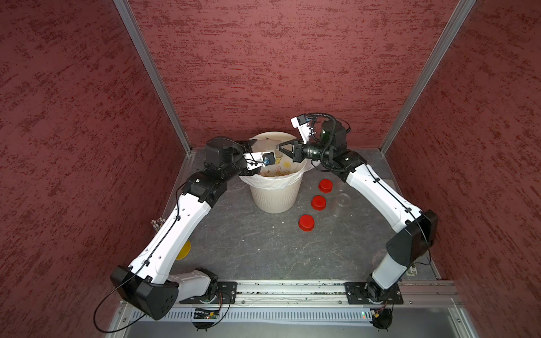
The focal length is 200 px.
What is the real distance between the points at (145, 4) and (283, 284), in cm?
114.7
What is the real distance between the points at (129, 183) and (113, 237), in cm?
19.3
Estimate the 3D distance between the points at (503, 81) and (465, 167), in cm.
28.4
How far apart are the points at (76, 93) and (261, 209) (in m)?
0.75
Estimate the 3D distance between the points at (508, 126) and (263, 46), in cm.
84.9
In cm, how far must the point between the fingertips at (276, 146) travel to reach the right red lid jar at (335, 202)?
48.5
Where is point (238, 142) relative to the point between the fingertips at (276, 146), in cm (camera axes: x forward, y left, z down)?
-7.7, 11.8, -0.6
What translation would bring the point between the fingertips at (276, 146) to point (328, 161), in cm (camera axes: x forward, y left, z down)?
-11.6, -15.2, 5.5
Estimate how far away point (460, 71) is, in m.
0.76
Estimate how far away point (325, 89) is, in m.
0.96
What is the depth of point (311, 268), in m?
0.82
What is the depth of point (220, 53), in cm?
84.7
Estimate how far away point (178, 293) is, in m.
0.46
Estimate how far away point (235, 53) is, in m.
0.84
